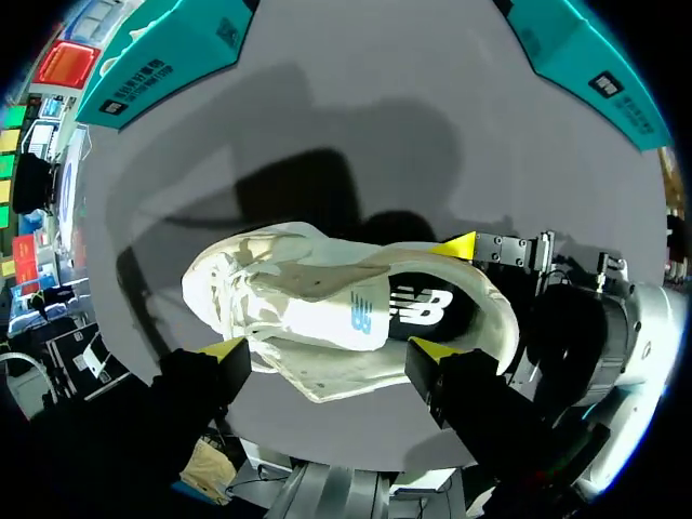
how far between the dark insole at x=417, y=309 and the surface at x=273, y=91
Roughly is fine. Tell me briefly. About 27 cm apart.
Of the surface at x=349, y=87 and the surface at x=362, y=298, which one is farther from the camera? Answer in a sentence. I think the surface at x=349, y=87.
closer one? the dark insole at x=417, y=309 / the surface at x=410, y=144
Answer in a sentence. It's the dark insole at x=417, y=309.
I'm wondering how far the surface at x=410, y=144 is from the surface at x=224, y=103. Roughly is fine. Tell me briefly. approx 23 cm
